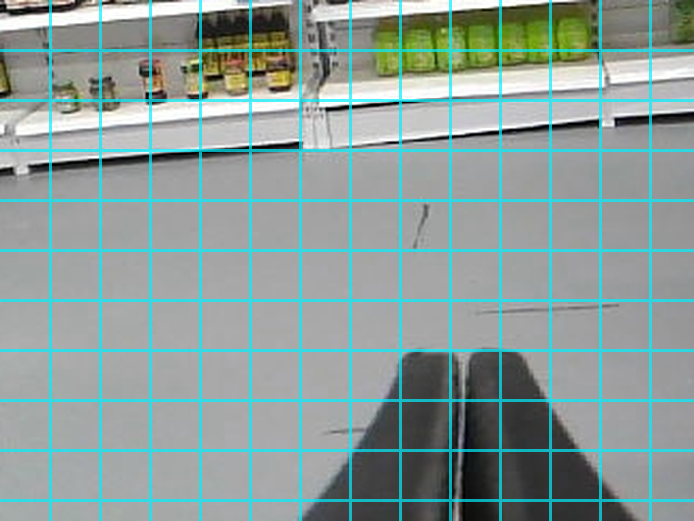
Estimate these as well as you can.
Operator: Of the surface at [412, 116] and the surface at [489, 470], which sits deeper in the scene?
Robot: Farther: the surface at [412, 116]
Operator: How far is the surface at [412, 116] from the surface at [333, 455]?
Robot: Just about 5.4 feet.
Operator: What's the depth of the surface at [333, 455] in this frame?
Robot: 5.8 feet, roughly.
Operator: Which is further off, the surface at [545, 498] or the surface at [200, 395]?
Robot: Farther: the surface at [200, 395]
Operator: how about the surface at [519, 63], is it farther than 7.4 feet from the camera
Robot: Yes.
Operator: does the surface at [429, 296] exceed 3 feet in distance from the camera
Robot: Yes.
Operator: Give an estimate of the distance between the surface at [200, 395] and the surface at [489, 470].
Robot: It's about 6.4 feet.
